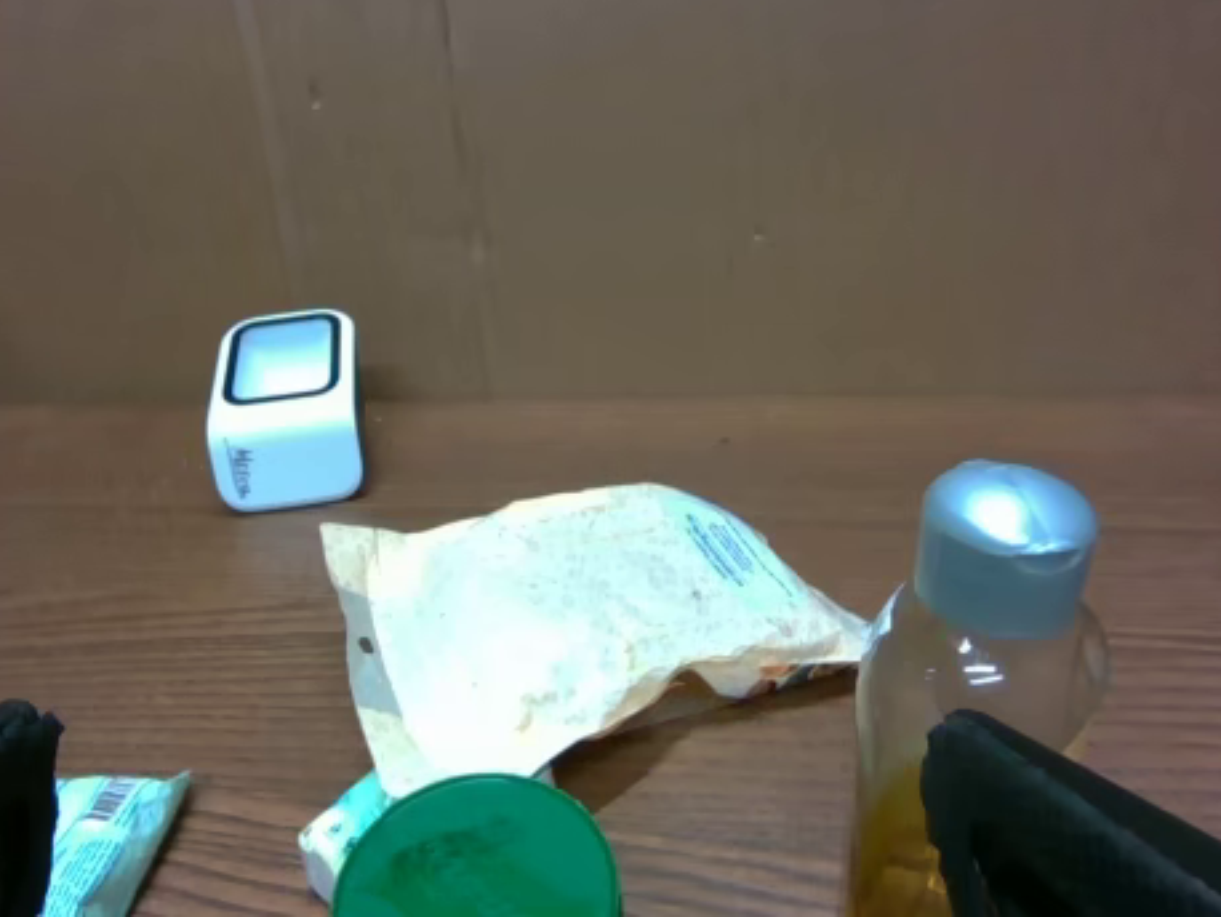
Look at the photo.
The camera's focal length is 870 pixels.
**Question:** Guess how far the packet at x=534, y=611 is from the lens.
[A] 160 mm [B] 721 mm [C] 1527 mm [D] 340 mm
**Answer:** D

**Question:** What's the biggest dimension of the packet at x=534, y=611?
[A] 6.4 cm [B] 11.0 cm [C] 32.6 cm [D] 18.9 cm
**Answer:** D

